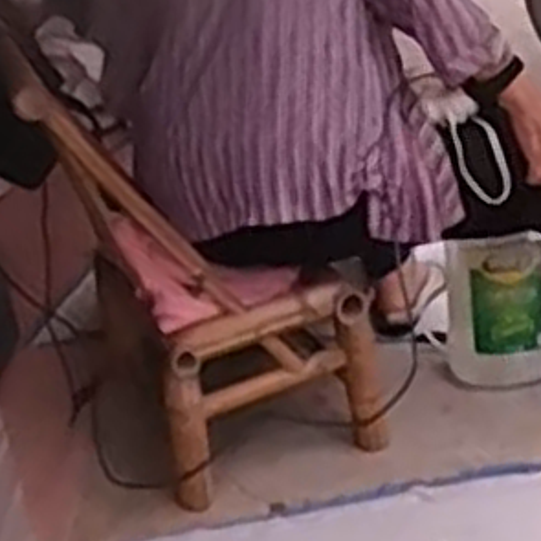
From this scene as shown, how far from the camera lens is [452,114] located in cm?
161.6

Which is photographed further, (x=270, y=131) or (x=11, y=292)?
(x=11, y=292)

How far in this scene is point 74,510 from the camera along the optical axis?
1.659 metres

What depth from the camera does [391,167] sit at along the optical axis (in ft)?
5.165

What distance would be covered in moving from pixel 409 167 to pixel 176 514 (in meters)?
0.547

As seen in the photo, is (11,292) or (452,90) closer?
(452,90)

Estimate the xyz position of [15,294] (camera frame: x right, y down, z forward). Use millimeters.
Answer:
(-432, 39, 2153)

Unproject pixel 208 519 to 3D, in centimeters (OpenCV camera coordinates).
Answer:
(-8.1, 32.3, 167.9)

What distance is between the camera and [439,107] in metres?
1.621

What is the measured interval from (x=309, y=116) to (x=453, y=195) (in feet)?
0.696

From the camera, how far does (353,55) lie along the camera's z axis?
1.621 meters

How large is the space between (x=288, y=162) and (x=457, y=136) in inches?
9.05

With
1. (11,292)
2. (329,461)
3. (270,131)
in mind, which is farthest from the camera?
(11,292)

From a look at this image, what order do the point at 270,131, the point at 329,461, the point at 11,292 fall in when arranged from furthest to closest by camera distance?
the point at 11,292 > the point at 329,461 > the point at 270,131

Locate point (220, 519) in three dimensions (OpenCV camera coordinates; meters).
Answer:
(-0.064, 0.320, 1.665)

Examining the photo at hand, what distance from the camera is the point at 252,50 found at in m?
1.620

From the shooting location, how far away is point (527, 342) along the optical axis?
5.936 feet

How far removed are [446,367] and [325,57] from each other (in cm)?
54.7

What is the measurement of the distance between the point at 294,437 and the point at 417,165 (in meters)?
0.439

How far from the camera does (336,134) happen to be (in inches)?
61.82

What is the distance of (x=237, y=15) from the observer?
1636 millimetres

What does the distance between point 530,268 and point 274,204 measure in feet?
1.399
